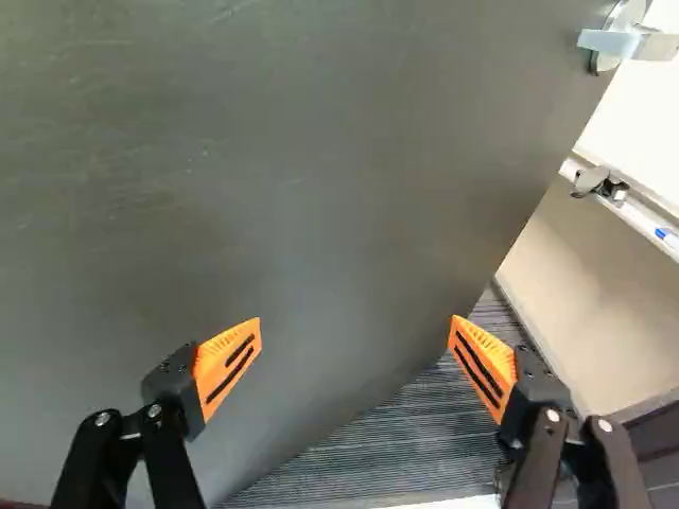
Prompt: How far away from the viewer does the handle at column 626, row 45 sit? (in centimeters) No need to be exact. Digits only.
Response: 23

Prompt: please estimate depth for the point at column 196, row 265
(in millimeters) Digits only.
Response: 204

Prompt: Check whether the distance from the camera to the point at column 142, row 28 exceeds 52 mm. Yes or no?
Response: yes

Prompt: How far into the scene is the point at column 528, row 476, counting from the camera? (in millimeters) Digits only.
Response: 80

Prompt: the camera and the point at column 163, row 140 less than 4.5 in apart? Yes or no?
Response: no

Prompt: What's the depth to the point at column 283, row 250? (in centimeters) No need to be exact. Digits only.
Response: 24

